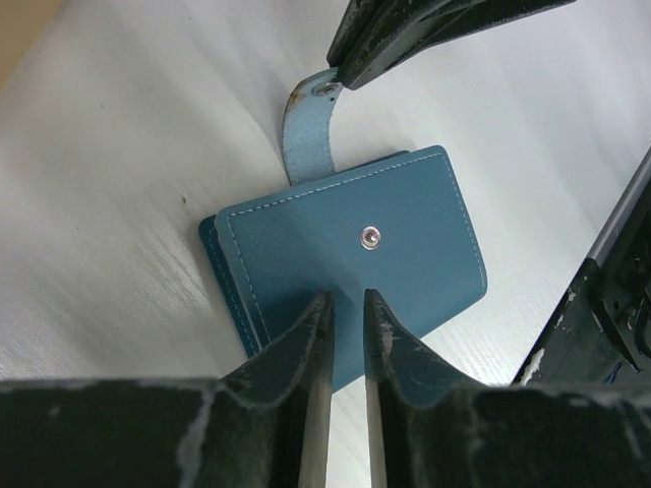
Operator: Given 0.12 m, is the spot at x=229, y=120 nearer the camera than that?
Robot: No.
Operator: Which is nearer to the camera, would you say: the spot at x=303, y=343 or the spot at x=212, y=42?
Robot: The spot at x=303, y=343.
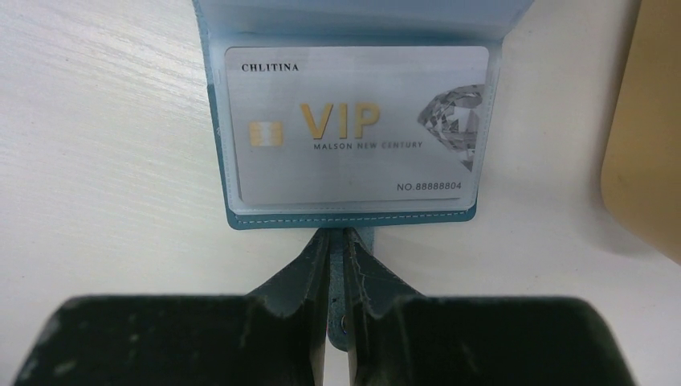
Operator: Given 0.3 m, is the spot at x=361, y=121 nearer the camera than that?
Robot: Yes.
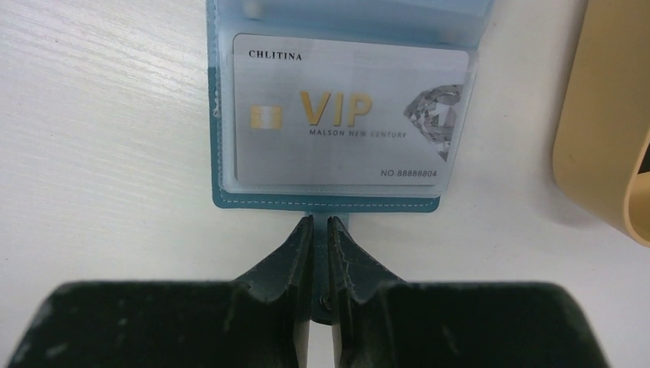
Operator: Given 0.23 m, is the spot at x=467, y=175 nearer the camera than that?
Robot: Yes.
